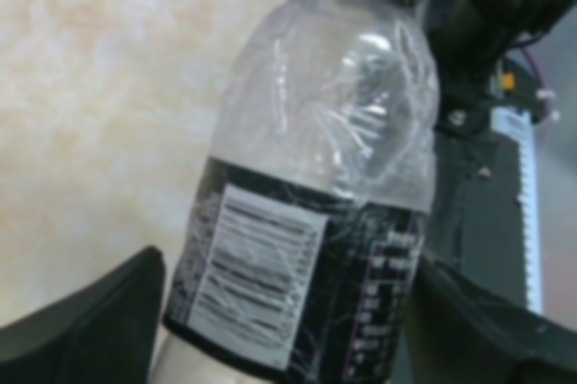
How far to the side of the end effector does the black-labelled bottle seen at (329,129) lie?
0.9 cm right
